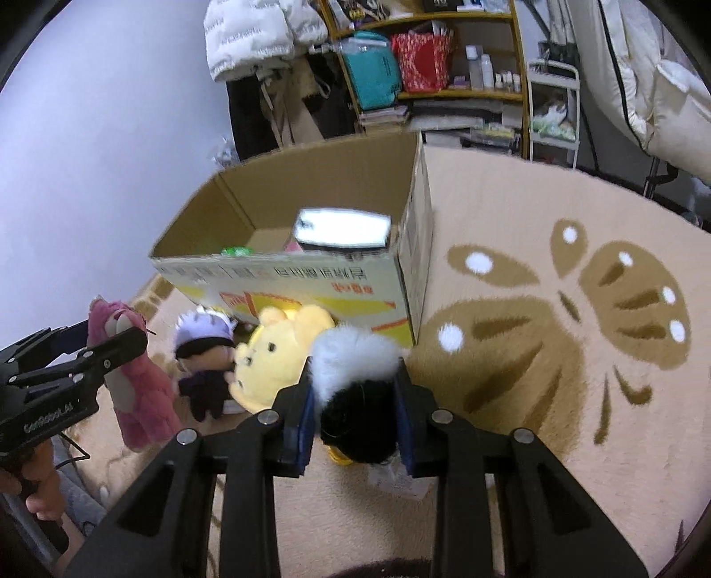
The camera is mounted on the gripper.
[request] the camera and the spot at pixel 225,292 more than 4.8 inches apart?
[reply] yes
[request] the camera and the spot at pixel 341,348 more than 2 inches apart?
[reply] yes
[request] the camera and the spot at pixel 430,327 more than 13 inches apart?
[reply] no
